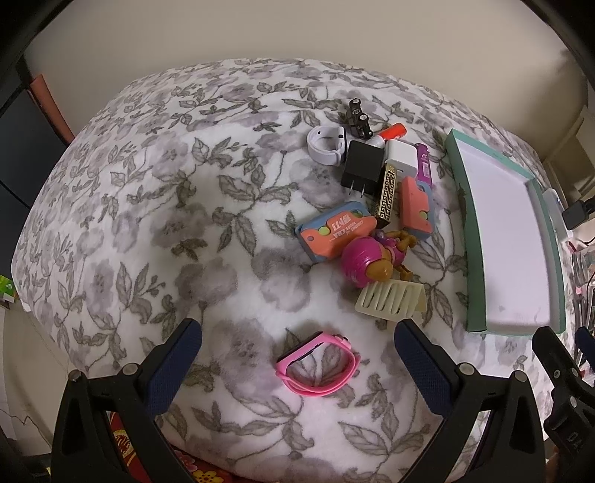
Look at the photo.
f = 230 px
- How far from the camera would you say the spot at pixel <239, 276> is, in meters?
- Roughly 0.204 meters
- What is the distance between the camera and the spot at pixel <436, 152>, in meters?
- Roughly 0.267 meters
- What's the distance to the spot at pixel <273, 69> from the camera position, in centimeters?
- Roughly 35.8 centimeters
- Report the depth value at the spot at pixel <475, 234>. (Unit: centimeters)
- Roughly 19.1 centimeters
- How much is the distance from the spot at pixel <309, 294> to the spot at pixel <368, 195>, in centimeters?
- Roughly 12.7 centimeters
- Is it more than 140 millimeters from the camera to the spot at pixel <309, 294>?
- Yes
